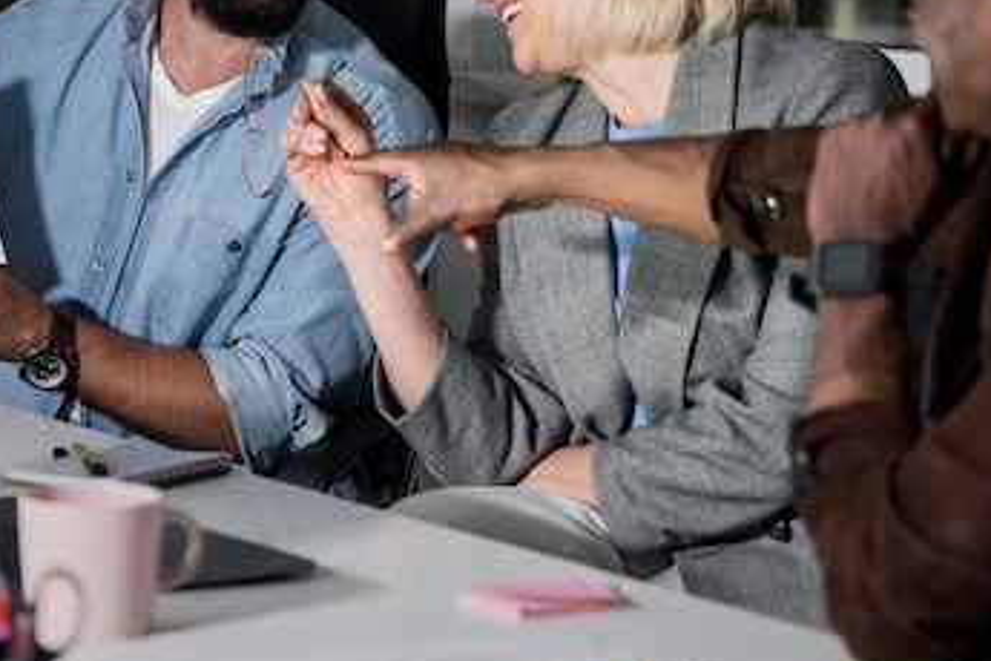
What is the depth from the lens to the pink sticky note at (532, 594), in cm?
266.5
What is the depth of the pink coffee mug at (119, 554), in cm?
255.2
